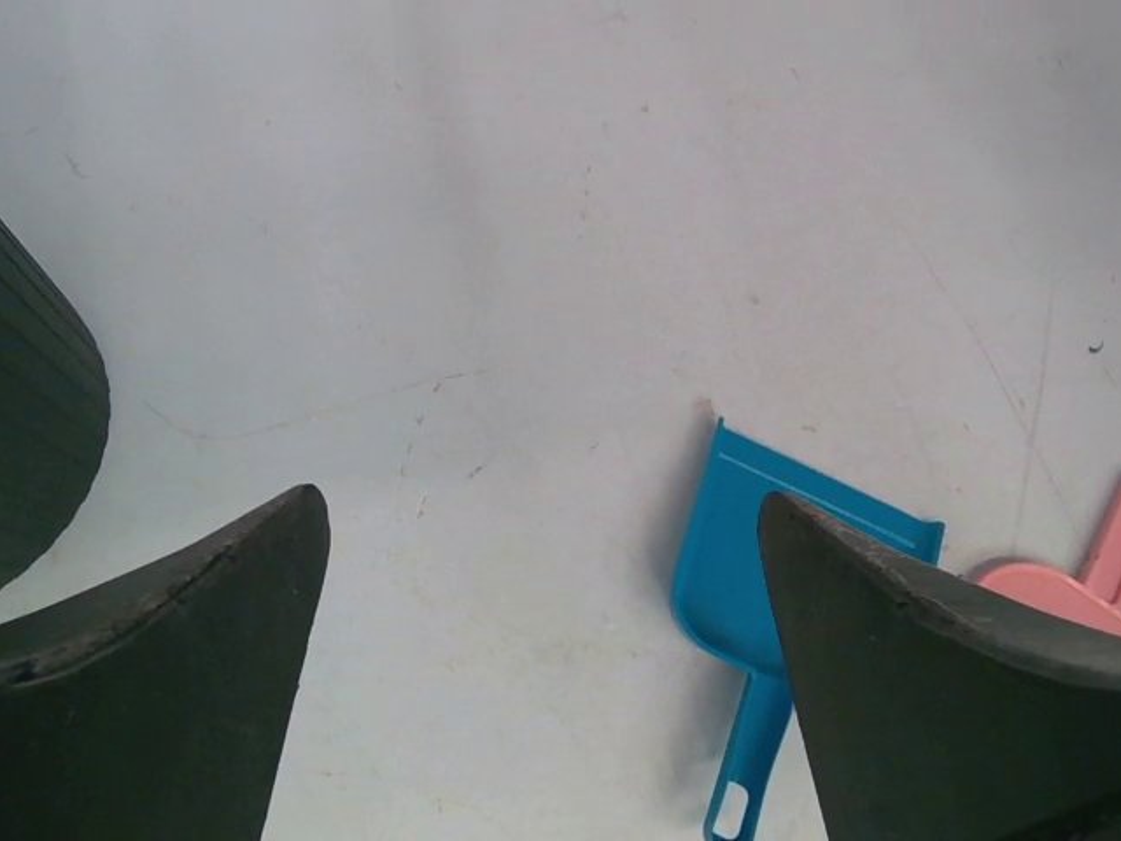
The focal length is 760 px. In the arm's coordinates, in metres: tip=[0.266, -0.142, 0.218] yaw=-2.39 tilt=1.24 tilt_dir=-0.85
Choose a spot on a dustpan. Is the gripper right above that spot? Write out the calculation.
Dustpan: at (720, 596)
Going straight down, the gripper lands at: (492, 620)
Gap right in the picture ~ 0.109 m
Gap up in the picture ~ 0.012 m
Picture right, in the arm's axes = (cos(yaw), sin(yaw)) = (cos(-2.39), sin(-2.39)) = (-0.731, -0.683)
Picture up, in the arm's axes = (-sin(yaw), cos(yaw)) = (0.683, -0.731)
Move = gap right * picture right + gap up * picture up = 0.109 * (-0.731, -0.683) + 0.012 * (0.683, -0.731) = (-0.071, -0.083) m
New position = tip + move = (0.266, -0.142) + (-0.071, -0.083) = (0.195, -0.225) m
Distance to move = sqrt((-0.071)**2 + (-0.083)**2) = 0.109 m
Lined up (within 0.02 m)? 0.109 >= 0.02, so no
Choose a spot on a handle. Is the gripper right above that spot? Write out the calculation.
Handle: at (1118, 551)
Going straight down, the gripper lands at: (492, 620)
Gap right in the picture ~ 0.326 m
Gap up in the picture ~ 0.038 m
Picture right, in the arm's axes = (cos(yaw), sin(yaw)) = (cos(-2.39), sin(-2.39)) = (-0.731, -0.683)
Picture up, in the arm's axes = (-sin(yaw), cos(yaw)) = (0.683, -0.731)
Move = gap right * picture right + gap up * picture up = 0.326 * (-0.731, -0.683) + 0.038 * (0.683, -0.731) = (-0.212, -0.250) m
New position = tip + move = (0.266, -0.142) + (-0.212, -0.250) = (0.054, -0.392) m
Distance to move = sqrt((-0.212)**2 + (-0.250)**2) = 0.328 m
Lined up (within 0.02 m)? 0.328 >= 0.02, so no
